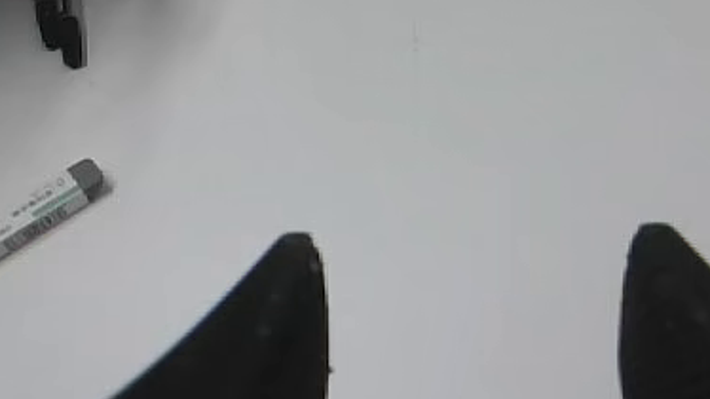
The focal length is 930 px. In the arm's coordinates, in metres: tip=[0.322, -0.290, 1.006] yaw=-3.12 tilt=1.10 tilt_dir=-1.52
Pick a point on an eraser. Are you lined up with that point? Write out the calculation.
Eraser: at (29, 217)
Where the gripper would land if it went straight down: below the image
Gap right in the image ≈ -0.185 m
Gap up in the image ≈ 0.146 m
Image right, in the arm's axes = (cos(yaw), sin(yaw)) = (cos(-3.12), sin(-3.12)) = (-1.000, -0.022)
Image up, in the arm's axes = (-sin(yaw), cos(yaw)) = (0.022, -1.000)
Move = gap right × image right + gap up × image up = -0.185 × (-1.000, -0.022) + 0.146 × (0.022, -1.000) = (0.188, -0.142) m
Goal = tip + move = (0.322, -0.290) + (0.188, -0.142) = (0.510, -0.432) m
Distance to move = √(0.188² + (-0.142)²) = 0.236 m
Lined up (within 0.02 m)? 0.236 ≥ 0.02, so no
